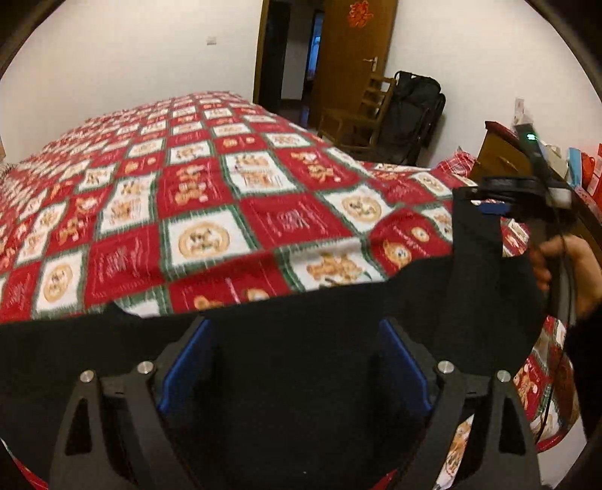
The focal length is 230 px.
the black pants located at (301, 339) depth estimate: 13.7 cm
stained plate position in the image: Not found
